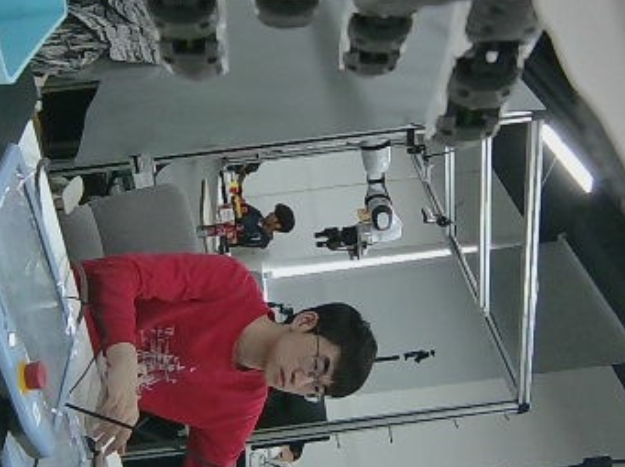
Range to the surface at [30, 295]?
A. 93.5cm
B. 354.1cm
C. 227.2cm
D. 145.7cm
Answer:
A.
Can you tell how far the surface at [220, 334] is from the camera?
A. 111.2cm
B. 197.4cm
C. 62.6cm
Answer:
B.
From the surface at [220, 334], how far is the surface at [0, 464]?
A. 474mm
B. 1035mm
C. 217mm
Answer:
B.
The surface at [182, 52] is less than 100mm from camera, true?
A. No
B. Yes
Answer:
A.
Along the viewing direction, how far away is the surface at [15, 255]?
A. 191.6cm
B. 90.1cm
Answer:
B.
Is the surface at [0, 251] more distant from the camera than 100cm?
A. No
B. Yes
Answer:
A.
